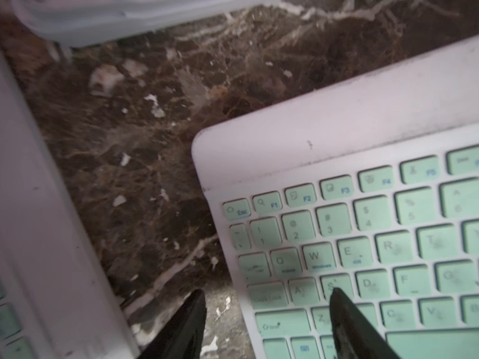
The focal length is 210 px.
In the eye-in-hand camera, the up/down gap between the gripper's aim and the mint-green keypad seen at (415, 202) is 3.8 centimetres up.
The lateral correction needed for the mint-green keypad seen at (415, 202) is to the right.
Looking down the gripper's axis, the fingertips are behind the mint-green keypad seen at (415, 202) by 1.7 centimetres.
